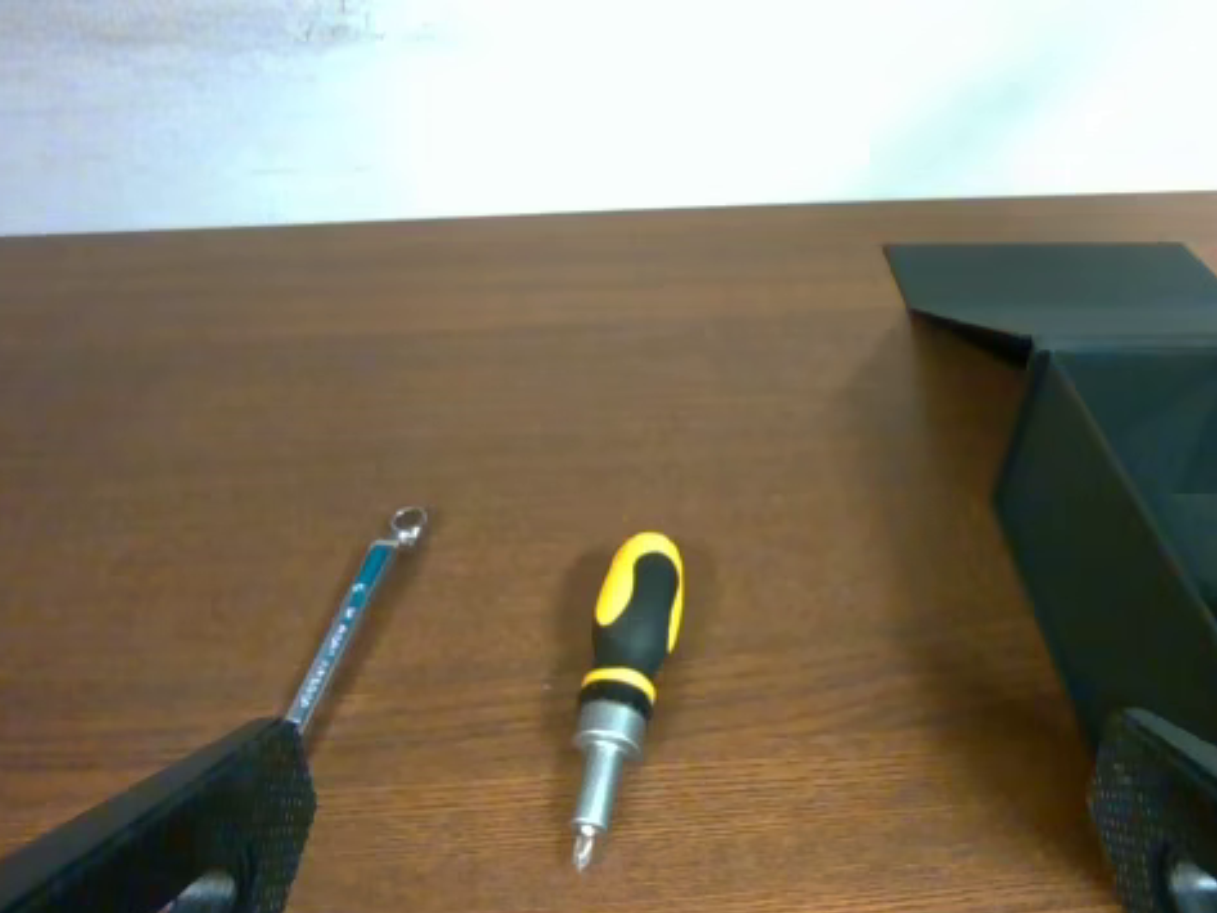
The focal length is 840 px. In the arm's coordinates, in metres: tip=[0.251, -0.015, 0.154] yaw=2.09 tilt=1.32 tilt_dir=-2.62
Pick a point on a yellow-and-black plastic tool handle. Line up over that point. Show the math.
Yellow-and-black plastic tool handle: pixel (639, 603)
Where the gripper would land: below the image
Gap right in the image ≈ -0.022 m
Gap up in the image ≈ 0.137 m
Image right, in the arm's axes = (cos(yaw), sin(yaw)) = (cos(2.09), sin(2.09)) = (-0.496, 0.868)
Image up, in the arm's axes = (-sin(yaw), cos(yaw)) = (-0.868, -0.496)
Move = gap right × image right + gap up × image up = -0.022 × (-0.496, 0.868) + 0.137 × (-0.868, -0.496) = (-0.108, -0.087) m
New position = tip + move = (0.251, -0.015) + (-0.108, -0.087) = (0.143, -0.102) m
Length of the move = √((-0.108)² + (-0.087)²) = 0.139 m
Lined up before moving (within 0.02 m)? 0.139 ≥ 0.02, so no
